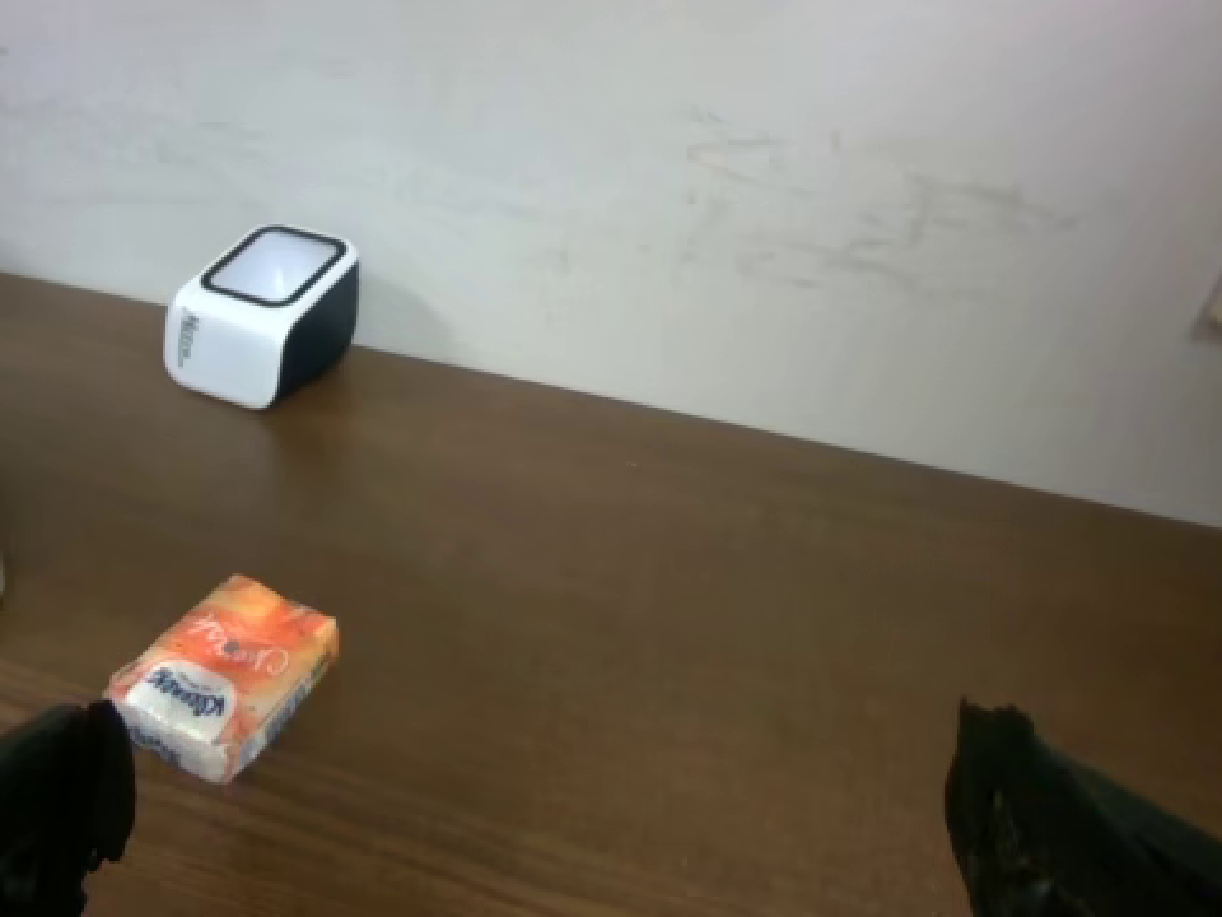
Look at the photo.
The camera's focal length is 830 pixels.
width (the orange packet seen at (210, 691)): 0.075m
